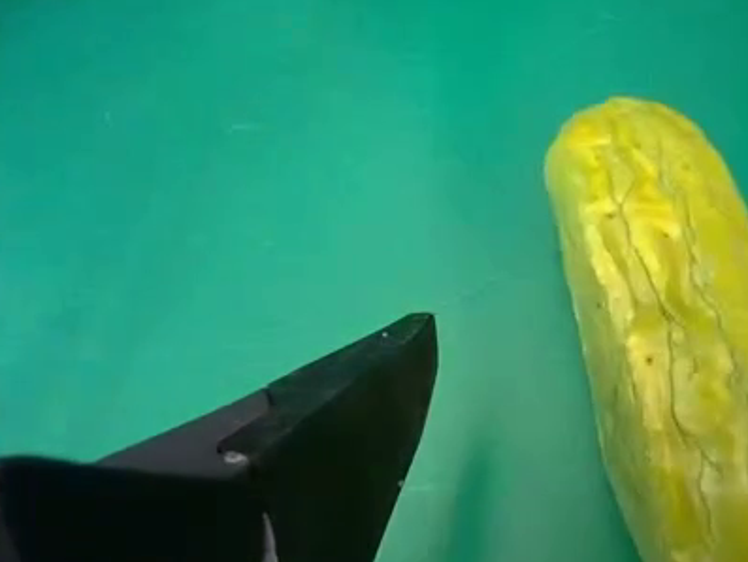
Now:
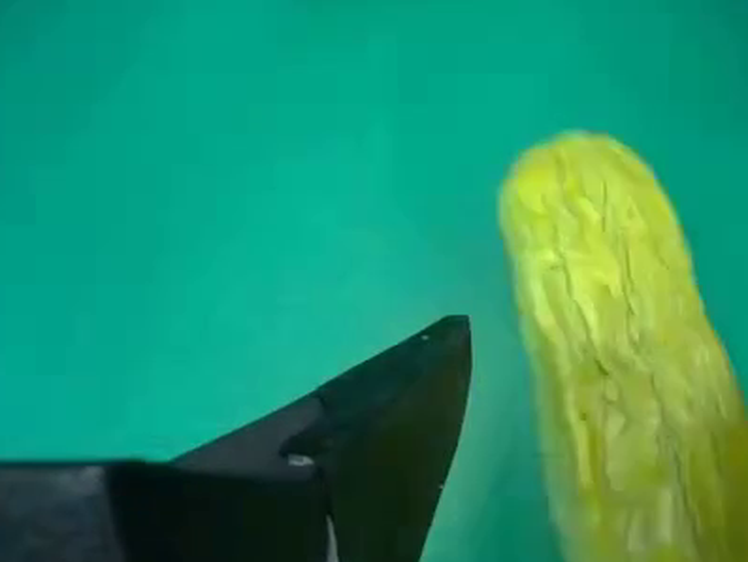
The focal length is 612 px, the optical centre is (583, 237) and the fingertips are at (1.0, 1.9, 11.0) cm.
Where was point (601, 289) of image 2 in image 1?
[661, 236]
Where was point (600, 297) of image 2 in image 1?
[660, 243]
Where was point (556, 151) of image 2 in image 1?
[608, 111]
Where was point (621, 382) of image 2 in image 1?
[687, 325]
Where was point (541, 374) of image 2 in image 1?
[600, 322]
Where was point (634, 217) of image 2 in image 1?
[689, 170]
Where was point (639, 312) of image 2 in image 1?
[701, 259]
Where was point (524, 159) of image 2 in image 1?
[575, 120]
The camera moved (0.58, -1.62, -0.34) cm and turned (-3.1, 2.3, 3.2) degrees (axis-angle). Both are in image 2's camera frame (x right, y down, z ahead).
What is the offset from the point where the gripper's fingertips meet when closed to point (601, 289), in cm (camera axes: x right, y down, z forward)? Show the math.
Same point in image 1: (661, 236)
Lens distortion: small
Corrected for the turn = (661, 236) rotated by (3.1, -2.3, -3.2) degrees = (635, 199)
Disparity in y = 199 − 289 = -90 px
Pixels from centre = 199 − 237 = -38 px
Depth = (focal length × move down − pixels from centre × move ahead) / disparity = (612 × (-1.62) − (-38) × (-0.34)) / (-90) = (-991.44 − 12.92) / (-90) = -1004.36 / (-90) = 11.2 cm
Right of the camera = (x − centre x) × depth / focal length = (601 − 583) × 11.2 / 612 = 0.3 cm
Down from the camera = (y − centre y) × depth / focal length = (289 − 237) × 11.2 / 612 = 1.0 cm
Offset = (right, down, depth) − fingertips = (0.3, 1.0, 11.2) − (1.0, 1.9, 11.0) = (-0.7, -0.9, 0.2) cm
Would closing now pinch that exact spot? yes
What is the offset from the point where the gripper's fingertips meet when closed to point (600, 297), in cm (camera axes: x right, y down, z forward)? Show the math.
Same point in image 1: (660, 243)
Lens distortion: small
Corrected for the turn = (660, 243) rotated by (3.1, -2.3, -3.2) degrees = (635, 206)
Disparity in y = 206 − 297 = -91 px
Pixels from centre = 206 − 237 = -31 px
Depth = (focal length × move down − pixels from centre × move ahead) / disparity = (612 × (-1.62) − (-31) × (-0.34)) / (-91) = (-991.44 − 10.54) / (-91) = -1001.98 / (-91) = 11.0 cm
Right of the camera = (x − centre x) × depth / focal length = (600 − 583) × 11.0 / 612 = 0.3 cm
Down from the camera = (y − centre y) × depth / focal length = (297 − 237) × 11.0 / 612 = 1.1 cm
Offset = (right, down, depth) − fingertips = (0.3, 1.1, 11.0) − (1.0, 1.9, 11.0) = (-0.7, -0.8, 0.0) cm
Would closing now pinch that exact spot? yes
